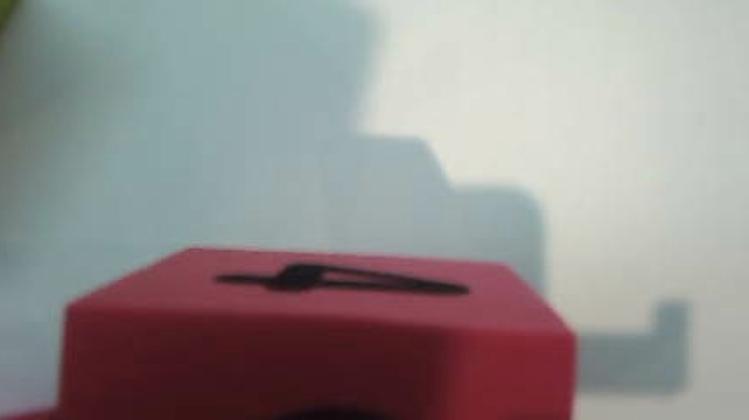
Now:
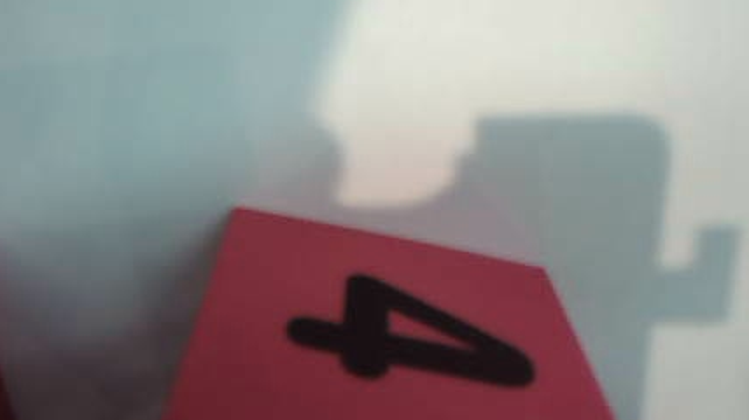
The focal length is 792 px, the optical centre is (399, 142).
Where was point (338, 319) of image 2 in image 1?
on the gripper
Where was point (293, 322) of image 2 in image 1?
on the gripper
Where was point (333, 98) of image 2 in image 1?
hidden
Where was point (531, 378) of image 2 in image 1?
on the gripper
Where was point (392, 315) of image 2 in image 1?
on the gripper
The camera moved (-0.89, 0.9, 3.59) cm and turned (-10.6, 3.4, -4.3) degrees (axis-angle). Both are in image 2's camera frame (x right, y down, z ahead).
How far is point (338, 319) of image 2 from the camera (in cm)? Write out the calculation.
Same point in image 1: it moves with the camera, so can't triangulate
Depth ≈ 10.2 cm
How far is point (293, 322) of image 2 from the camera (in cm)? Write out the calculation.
Same point in image 1: it moves with the camera, so can't triangulate
Depth ≈ 9.8 cm
